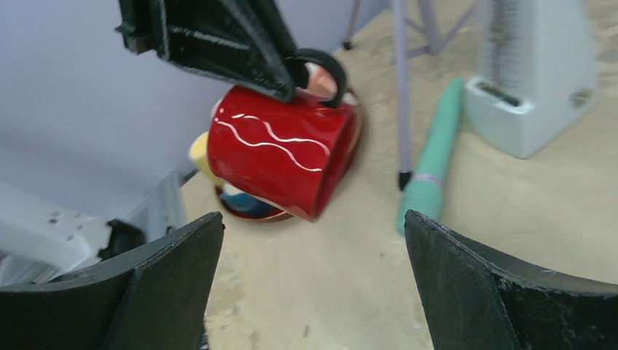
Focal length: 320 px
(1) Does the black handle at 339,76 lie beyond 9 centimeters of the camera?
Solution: yes
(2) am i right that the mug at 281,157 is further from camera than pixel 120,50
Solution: no
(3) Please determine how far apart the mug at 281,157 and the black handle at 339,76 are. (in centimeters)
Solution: 5.8 centimeters
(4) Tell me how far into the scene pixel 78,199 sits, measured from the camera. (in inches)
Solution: 26.7 inches
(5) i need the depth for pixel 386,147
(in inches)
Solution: 17.9 inches
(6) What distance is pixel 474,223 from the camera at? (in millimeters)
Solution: 339 millimeters
